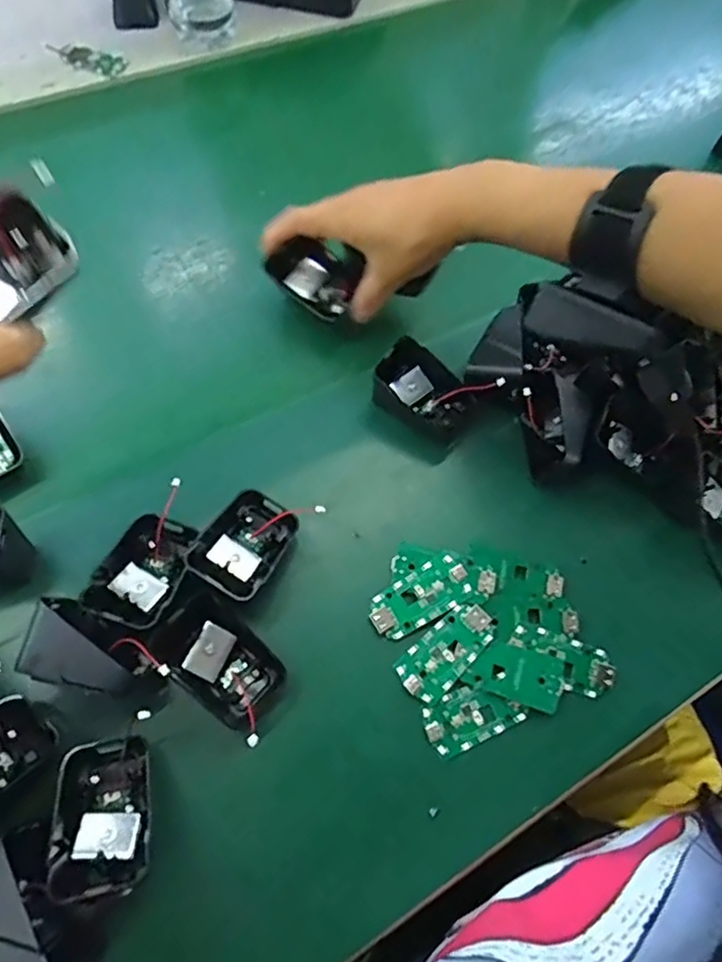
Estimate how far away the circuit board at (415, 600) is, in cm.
37.3
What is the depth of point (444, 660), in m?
0.36
